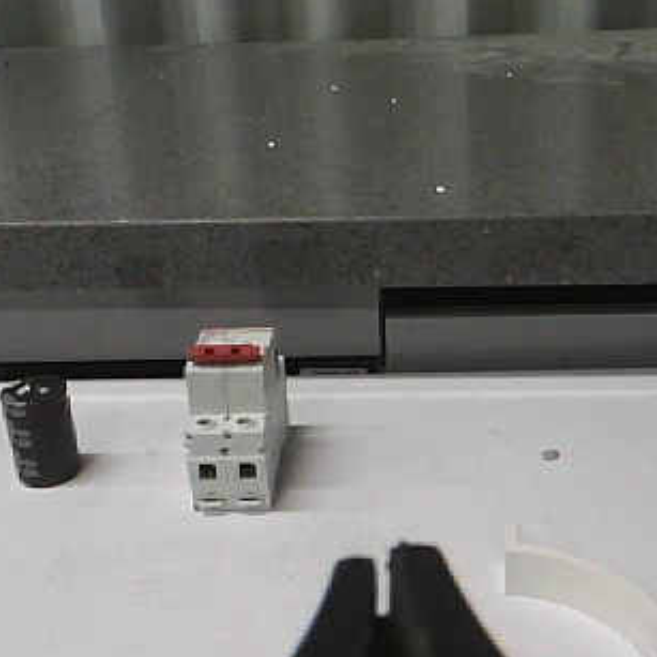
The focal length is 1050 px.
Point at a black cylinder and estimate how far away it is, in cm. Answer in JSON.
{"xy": [35, 403], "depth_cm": 48.8}
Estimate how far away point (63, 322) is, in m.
0.586
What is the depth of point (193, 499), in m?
0.476
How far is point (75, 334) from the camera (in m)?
0.591
